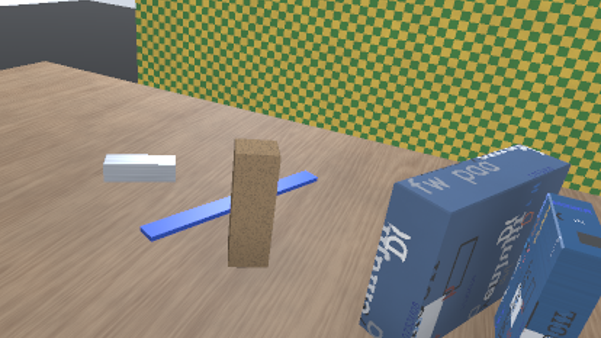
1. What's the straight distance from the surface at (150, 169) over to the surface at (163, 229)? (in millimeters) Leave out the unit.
81
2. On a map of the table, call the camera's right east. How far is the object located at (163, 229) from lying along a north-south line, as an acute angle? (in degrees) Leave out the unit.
41
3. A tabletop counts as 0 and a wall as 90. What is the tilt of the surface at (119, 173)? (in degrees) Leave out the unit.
90
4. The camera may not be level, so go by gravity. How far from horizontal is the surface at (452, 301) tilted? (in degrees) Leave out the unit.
90
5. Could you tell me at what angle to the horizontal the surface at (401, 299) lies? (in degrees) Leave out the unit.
90
